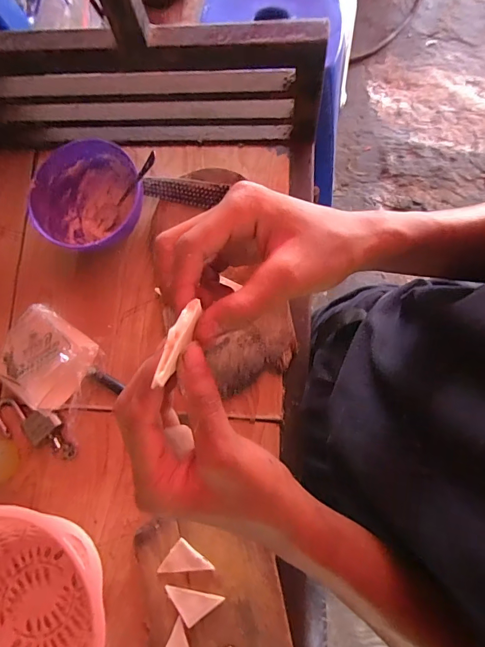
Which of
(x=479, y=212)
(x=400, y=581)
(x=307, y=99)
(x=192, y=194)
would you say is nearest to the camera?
(x=400, y=581)

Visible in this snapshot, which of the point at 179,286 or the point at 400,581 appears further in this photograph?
the point at 400,581

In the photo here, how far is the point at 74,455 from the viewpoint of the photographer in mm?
541

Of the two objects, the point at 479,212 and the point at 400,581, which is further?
the point at 479,212

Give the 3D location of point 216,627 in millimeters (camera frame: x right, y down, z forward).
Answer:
(-30, 352, 462)

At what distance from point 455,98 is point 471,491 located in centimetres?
191.8

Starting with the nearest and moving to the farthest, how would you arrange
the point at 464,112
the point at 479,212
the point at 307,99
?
the point at 479,212 < the point at 307,99 < the point at 464,112

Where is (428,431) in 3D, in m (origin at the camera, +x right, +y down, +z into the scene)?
(0.117, 0.068, 0.251)

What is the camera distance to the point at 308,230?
22.1cm

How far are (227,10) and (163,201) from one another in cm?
41.9

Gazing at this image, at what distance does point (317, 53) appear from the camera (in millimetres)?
449

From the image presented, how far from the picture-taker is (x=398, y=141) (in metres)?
1.596

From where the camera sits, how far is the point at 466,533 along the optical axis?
0.655ft

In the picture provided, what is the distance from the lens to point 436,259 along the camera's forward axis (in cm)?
27.8

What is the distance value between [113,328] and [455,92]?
1791 millimetres

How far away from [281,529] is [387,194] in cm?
155.9

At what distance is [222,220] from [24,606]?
0.563m

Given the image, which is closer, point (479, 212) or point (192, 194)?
point (479, 212)

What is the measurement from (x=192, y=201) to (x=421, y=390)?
16.28 inches

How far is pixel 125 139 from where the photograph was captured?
2.025 feet

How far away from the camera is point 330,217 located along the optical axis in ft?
0.751

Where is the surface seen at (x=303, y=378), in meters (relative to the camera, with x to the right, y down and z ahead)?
(0.081, 0.074, 0.531)

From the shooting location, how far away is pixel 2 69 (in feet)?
1.611
